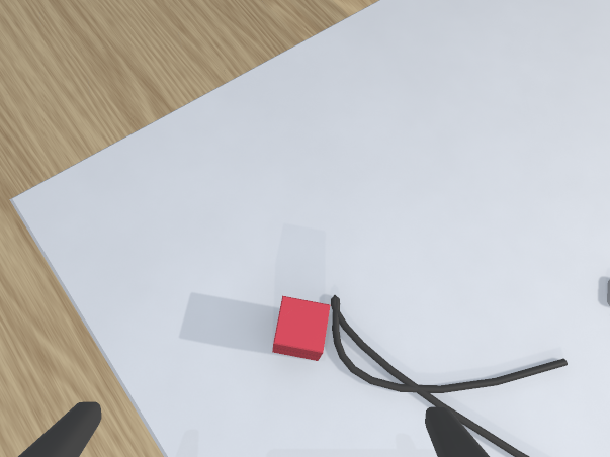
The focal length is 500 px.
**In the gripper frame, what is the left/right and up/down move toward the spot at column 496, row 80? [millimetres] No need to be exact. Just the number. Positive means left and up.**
(-156, +102)

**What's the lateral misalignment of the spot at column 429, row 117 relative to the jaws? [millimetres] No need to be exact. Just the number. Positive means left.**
-102

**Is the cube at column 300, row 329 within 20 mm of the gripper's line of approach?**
No

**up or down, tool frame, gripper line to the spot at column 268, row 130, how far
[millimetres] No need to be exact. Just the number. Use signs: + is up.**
+68

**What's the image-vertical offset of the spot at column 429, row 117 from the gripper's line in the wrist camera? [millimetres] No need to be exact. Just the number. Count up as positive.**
+76

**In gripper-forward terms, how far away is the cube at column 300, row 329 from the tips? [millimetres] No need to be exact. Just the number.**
117

